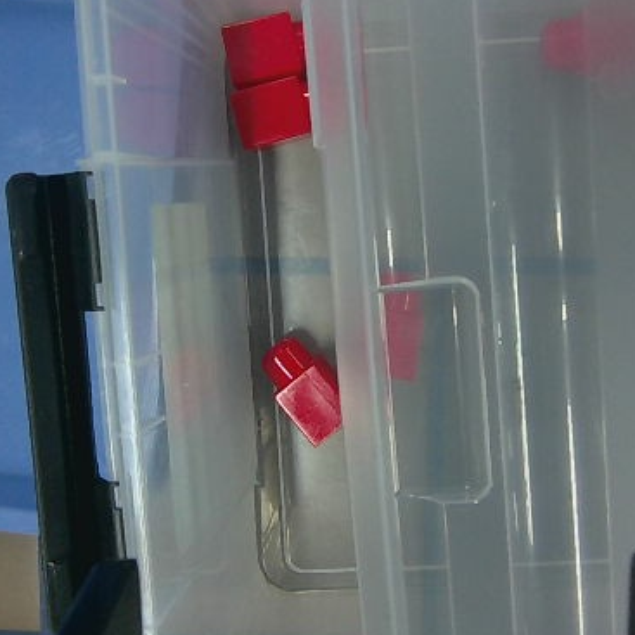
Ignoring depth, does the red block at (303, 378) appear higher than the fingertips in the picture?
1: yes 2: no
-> 1
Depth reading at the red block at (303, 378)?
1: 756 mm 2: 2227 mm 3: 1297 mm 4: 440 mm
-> 4
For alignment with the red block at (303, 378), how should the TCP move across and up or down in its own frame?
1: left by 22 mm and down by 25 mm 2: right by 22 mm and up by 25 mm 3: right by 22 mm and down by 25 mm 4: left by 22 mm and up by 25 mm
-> 1
